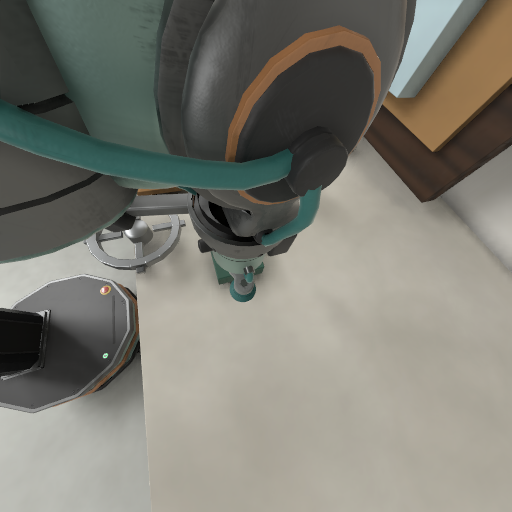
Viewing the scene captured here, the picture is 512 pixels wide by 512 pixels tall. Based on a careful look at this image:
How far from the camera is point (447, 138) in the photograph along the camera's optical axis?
42.0 centimetres

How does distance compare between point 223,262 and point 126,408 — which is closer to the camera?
point 223,262

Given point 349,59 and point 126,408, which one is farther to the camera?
point 126,408

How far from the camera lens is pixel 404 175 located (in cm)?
53.7

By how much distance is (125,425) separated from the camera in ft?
2.912

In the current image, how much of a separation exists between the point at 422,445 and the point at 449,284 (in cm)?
36.5

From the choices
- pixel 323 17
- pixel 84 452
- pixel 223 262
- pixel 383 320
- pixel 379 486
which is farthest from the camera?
pixel 84 452

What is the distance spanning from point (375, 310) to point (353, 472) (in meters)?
0.278

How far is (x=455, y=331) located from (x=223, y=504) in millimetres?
555

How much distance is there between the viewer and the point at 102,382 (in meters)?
0.814

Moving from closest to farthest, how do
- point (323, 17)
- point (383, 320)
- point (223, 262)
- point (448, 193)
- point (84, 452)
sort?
1. point (323, 17)
2. point (223, 262)
3. point (383, 320)
4. point (448, 193)
5. point (84, 452)

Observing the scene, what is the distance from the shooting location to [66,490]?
0.777m

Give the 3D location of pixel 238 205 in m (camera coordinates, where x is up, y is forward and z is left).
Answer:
(0.019, 0.068, 0.007)

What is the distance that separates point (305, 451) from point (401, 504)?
0.524 ft

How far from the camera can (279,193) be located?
0.198ft

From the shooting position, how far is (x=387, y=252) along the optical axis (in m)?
0.485

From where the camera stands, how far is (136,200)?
11.2 centimetres

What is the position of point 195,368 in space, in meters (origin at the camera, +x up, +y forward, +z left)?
(-0.200, 0.319, 0.107)

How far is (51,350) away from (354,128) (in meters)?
1.246

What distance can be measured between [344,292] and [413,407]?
0.231 meters

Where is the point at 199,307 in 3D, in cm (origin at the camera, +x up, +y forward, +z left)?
(-10.4, 36.4, 11.4)

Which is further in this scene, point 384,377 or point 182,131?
point 384,377

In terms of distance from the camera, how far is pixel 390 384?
34.7cm
